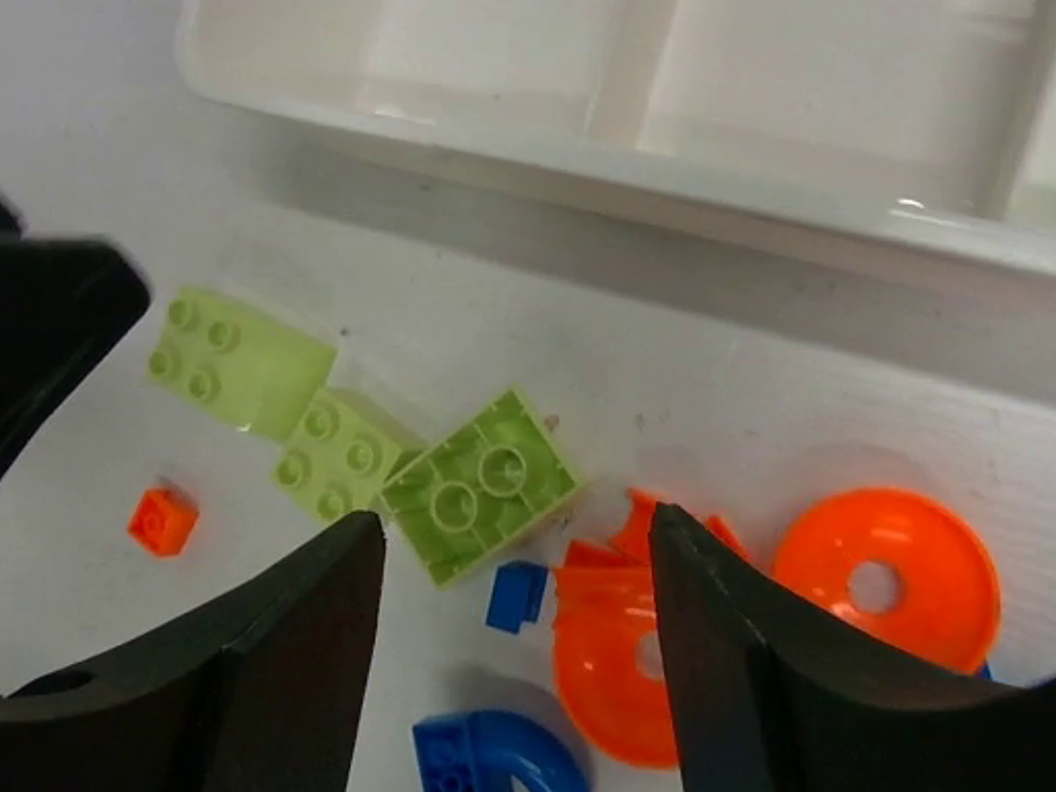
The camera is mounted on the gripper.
- Can u tell how long the green brick at (481, 483) is
Report lengths in m.
= 0.045
- How much jaw opening does the green brick at (481, 483) require in m?
= 0.031
- How far is the tiny orange brick at (163, 516) to the blue arch at (500, 788) in m?
= 0.133
- how far away is the green brick at (481, 483) from the small blue brick at (516, 597)
Report lengths in m.
= 0.030
- What gripper opening do I need for the tiny orange brick at (163, 516) in m?
= 0.019
